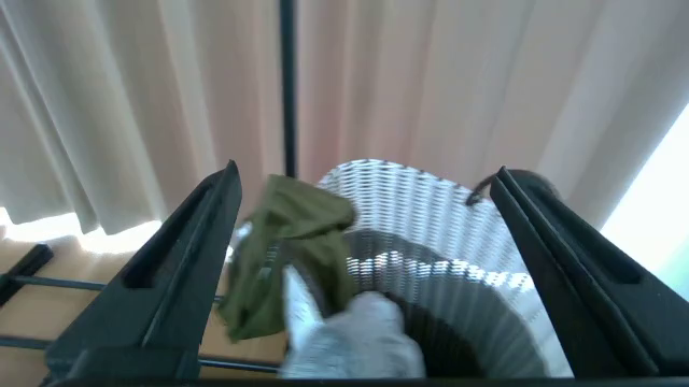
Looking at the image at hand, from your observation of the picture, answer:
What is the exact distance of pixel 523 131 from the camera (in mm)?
732

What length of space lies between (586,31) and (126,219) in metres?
1.125

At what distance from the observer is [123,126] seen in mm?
777

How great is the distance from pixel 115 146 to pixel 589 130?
1033 millimetres

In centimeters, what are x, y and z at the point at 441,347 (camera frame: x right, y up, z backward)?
(18.5, -28.9, -65.3)

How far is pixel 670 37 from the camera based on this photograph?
0.570 metres

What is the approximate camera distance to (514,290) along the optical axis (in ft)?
1.614

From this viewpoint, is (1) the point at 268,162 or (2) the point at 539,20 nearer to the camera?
(2) the point at 539,20

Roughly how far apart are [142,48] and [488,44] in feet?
2.196

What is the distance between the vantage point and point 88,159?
2.661 ft

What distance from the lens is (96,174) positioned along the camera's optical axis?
83.9 cm

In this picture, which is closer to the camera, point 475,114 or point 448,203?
point 448,203

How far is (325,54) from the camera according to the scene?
0.693m

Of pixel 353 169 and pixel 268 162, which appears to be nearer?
pixel 353 169

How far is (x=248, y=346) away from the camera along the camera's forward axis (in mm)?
743

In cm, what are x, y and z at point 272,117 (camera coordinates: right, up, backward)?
(-15.6, 17.0, -77.7)

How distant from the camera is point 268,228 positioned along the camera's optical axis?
399 millimetres

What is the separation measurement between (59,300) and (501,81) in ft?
3.592

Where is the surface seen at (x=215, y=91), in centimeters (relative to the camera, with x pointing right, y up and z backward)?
(-27.1, 21.8, -74.1)

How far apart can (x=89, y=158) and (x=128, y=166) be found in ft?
0.263

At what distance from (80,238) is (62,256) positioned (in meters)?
0.065
